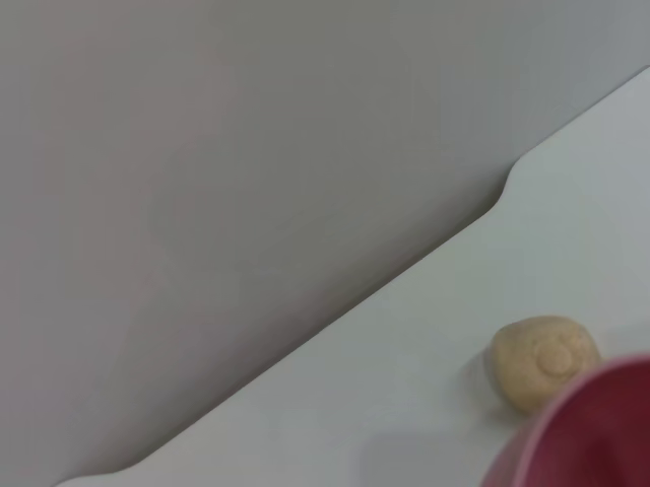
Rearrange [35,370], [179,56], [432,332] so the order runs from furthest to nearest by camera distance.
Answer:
[432,332]
[35,370]
[179,56]

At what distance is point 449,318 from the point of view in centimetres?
42.4

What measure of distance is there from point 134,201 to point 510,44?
0.27m

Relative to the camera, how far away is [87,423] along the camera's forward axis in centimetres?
39.9

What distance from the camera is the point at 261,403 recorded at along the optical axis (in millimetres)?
421

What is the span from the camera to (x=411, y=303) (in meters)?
0.44

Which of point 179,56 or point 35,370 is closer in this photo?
point 179,56

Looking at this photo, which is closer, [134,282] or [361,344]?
[134,282]

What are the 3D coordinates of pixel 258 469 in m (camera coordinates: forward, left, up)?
(0.391, 0.037, -0.140)

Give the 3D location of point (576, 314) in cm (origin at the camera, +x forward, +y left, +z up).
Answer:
(40.1, -16.6, -4.4)

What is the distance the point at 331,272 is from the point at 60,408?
198mm

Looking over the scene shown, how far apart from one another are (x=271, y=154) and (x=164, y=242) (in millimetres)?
79

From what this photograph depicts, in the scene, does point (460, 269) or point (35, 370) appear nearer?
point (35, 370)

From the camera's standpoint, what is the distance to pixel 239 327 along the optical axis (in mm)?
428

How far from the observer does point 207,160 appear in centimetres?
33.1

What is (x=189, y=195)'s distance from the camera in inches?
13.30

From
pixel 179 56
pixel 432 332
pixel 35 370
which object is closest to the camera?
pixel 179 56

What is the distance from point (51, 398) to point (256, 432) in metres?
0.13

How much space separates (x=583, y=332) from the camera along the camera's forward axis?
341 mm

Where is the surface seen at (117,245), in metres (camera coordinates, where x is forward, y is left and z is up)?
(0.330, 0.107, 0.001)

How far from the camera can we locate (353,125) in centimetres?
37.8

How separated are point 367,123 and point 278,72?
0.260 ft
